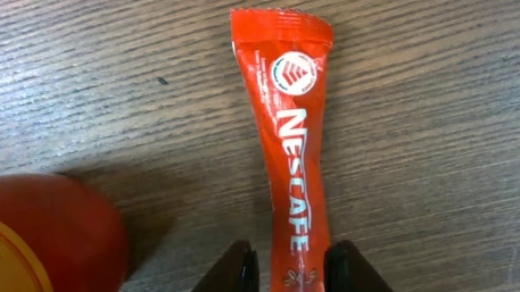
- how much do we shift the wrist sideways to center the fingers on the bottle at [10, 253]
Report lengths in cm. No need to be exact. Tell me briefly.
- Should be 7 centimetres left.
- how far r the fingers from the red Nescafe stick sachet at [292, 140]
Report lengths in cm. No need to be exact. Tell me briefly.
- Close to 4 centimetres.
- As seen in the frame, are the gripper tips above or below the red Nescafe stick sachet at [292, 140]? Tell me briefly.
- In the frame, the gripper tips are below the red Nescafe stick sachet at [292, 140].
